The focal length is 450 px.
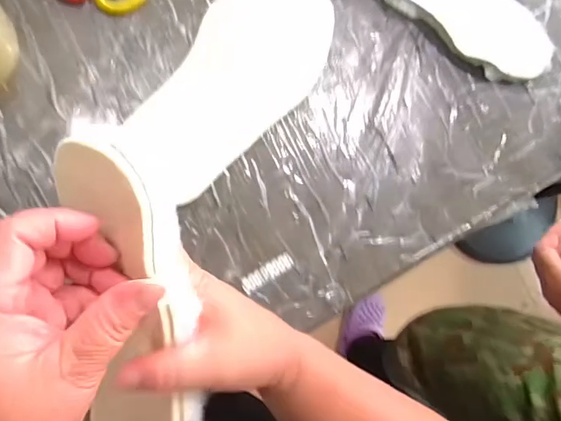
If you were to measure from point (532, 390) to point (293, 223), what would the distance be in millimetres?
393

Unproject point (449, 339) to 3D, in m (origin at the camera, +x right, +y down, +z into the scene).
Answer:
(0.271, 0.209, 0.745)

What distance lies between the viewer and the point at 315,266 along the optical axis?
0.468 metres

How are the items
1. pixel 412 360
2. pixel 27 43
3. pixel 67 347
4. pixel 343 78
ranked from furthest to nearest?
pixel 412 360 > pixel 343 78 > pixel 27 43 > pixel 67 347

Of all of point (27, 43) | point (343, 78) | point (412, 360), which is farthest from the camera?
point (412, 360)

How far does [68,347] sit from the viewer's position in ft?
0.586

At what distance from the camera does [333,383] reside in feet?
0.946

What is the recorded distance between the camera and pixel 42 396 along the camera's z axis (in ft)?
0.551

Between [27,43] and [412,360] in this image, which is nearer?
[27,43]

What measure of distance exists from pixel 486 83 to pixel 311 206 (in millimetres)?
249

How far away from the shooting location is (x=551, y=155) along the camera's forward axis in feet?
1.802

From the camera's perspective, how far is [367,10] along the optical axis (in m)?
0.517

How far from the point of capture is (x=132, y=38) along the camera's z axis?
0.450m

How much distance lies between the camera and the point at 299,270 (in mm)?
463

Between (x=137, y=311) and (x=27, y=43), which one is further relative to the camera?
(x=27, y=43)

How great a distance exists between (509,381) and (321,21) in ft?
1.705

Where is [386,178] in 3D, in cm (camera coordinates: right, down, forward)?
(11.3, -3.3, 49.8)

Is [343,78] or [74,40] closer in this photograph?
[74,40]

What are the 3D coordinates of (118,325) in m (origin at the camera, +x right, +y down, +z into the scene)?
(-0.070, 0.050, 0.186)

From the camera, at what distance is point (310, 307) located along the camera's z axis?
1.504 ft

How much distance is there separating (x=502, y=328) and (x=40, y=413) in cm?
71.1

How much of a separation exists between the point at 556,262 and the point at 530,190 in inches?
4.02

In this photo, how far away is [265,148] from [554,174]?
0.342 metres
